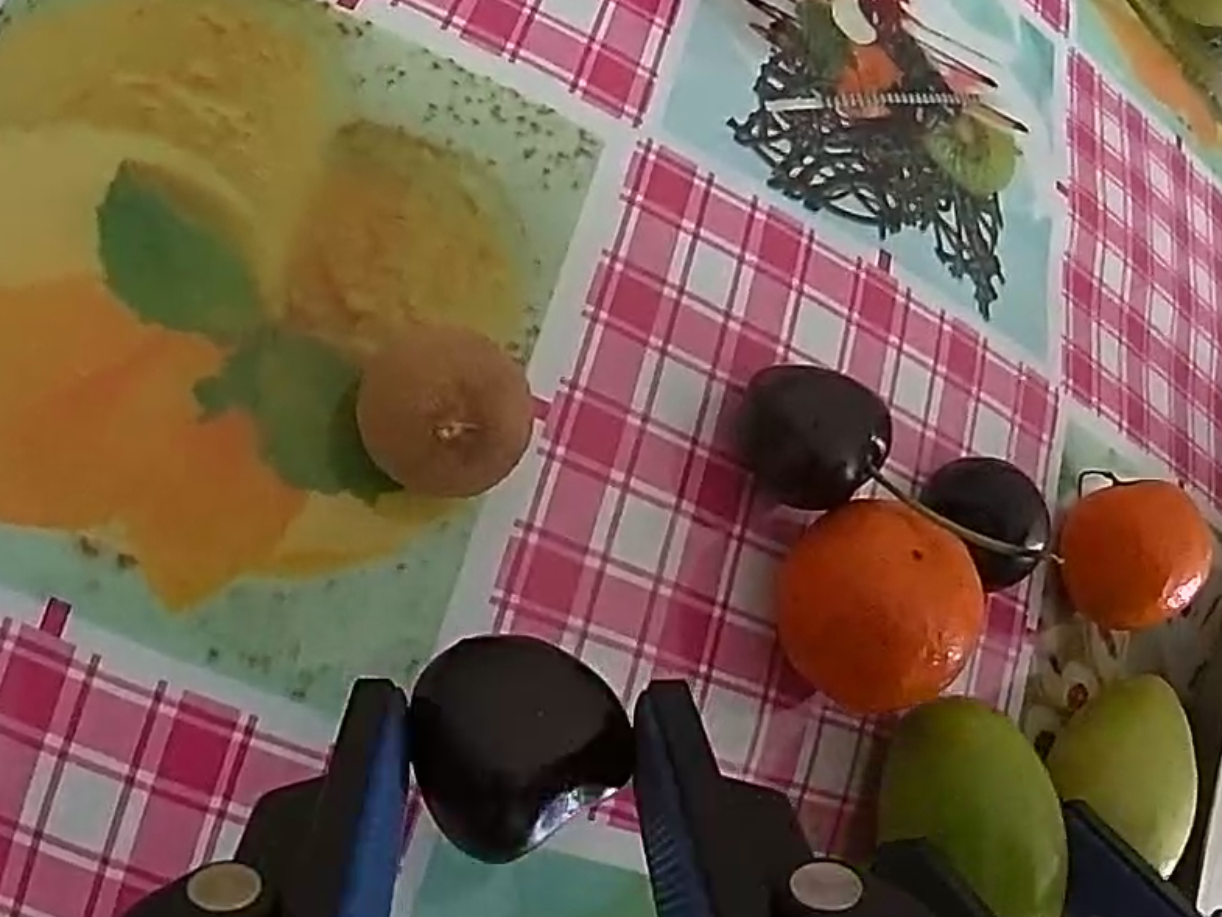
Looking at this image, is the kiwi narrow enough for a gripper whose fingers open to 0.01 meters?
no

Up or down in the image: which way must the dark plum move to reach the kiwi?
up

